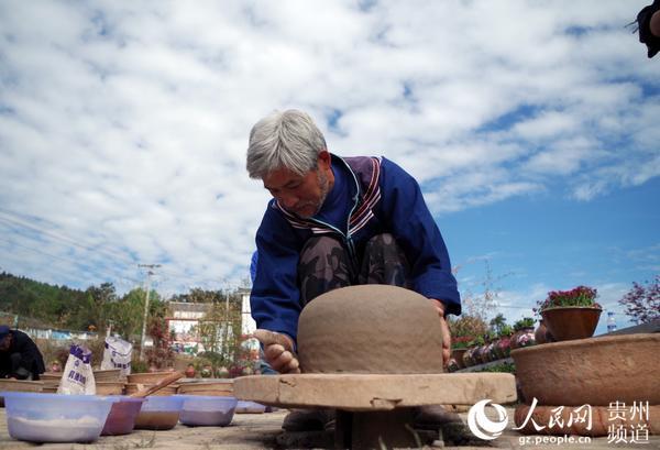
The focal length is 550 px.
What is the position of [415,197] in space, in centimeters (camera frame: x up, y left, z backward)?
(14, -43, -277)

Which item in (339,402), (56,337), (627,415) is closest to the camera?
(339,402)

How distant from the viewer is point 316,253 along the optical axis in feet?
8.55

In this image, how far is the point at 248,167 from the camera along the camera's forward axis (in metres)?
2.55

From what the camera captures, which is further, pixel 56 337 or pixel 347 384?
pixel 56 337

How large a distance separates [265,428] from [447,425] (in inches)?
50.7

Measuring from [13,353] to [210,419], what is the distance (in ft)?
20.2

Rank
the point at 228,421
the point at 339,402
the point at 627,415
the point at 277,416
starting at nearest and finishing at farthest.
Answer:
the point at 339,402 → the point at 627,415 → the point at 228,421 → the point at 277,416

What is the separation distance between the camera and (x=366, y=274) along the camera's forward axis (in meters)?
2.62

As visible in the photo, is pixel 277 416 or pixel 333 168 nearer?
pixel 333 168

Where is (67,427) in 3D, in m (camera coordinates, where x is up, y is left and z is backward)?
(-0.85, 1.10, -2.31)

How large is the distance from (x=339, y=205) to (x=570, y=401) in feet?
4.81

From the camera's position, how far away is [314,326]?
2117 millimetres

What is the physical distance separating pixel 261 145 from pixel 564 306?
273 cm

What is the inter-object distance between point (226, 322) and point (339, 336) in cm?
1125

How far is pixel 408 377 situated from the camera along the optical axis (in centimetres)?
178

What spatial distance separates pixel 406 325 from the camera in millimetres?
2027

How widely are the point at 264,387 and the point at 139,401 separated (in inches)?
44.4

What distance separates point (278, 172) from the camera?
8.13ft

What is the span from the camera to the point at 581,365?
262 centimetres

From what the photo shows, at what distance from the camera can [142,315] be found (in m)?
17.5

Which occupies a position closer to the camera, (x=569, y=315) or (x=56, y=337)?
(x=569, y=315)

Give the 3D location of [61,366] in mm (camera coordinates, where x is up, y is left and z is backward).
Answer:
(-2525, 4785, -9820)
